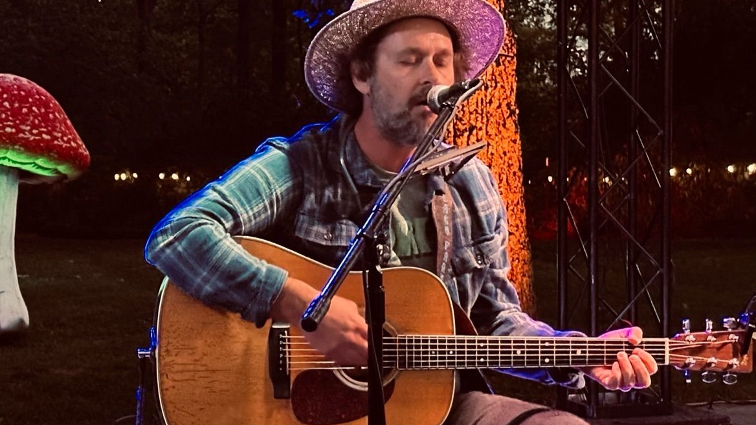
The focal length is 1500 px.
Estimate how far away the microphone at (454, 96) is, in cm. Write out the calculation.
Edges: (426, 102), (482, 81)
Actual span across the line of sight ≈ 10.6 cm
Apparent span = √((482 − 426)² + (102 − 81)²) = 60 px
Distance = focal length × actual span / apparent span = 1500 × 10.6 / 60 = 265.0 cm
